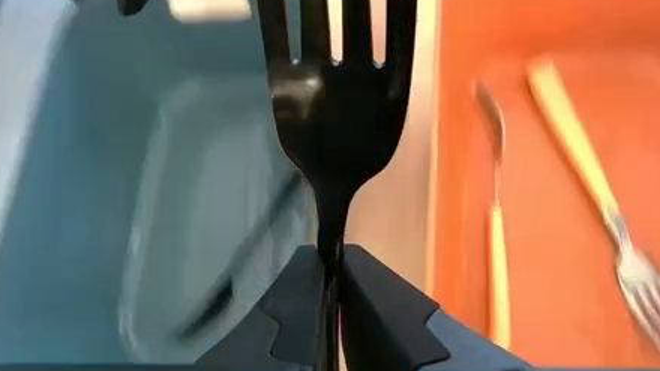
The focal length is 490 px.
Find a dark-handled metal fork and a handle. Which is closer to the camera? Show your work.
Dark-handled metal fork: pixel (339, 99), depth ≈ 9.7 cm
Handle: pixel (549, 92), depth ≈ 33.1 cm
Compare the depths: 9.7 < 33.1
Answer: dark-handled metal fork
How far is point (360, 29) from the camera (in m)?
0.097
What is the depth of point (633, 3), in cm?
28.9
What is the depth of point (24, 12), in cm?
175.6
